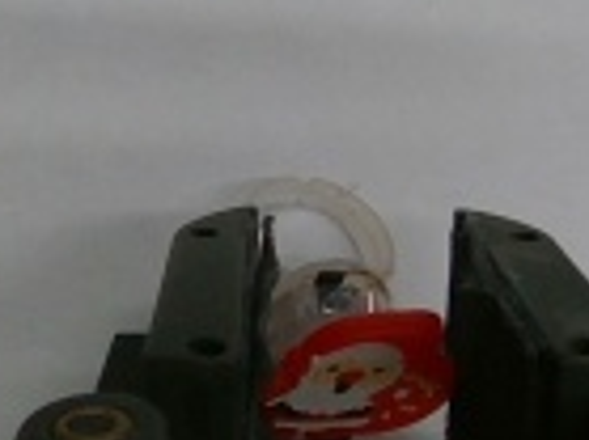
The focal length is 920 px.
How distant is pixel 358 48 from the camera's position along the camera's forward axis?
0.133 metres

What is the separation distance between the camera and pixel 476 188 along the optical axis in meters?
0.129

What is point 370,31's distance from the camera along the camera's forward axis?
0.134m

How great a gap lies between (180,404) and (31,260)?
4.0 centimetres

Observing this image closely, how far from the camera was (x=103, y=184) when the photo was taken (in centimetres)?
11.5

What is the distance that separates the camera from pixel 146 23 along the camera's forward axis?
12.5cm

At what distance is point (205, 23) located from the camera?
127 millimetres

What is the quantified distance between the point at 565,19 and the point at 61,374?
0.093 metres

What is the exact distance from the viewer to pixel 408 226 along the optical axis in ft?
0.409

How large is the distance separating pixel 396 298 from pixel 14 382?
0.147 ft

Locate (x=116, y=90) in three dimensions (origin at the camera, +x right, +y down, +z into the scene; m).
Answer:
(-0.023, -0.017, 0.120)

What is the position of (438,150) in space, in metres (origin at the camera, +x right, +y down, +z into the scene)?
(0.020, -0.010, 0.130)

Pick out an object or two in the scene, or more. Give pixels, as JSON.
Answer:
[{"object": "Santa ring", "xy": [353, 370]}]

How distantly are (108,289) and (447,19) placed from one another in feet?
0.214

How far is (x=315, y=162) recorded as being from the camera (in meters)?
0.124
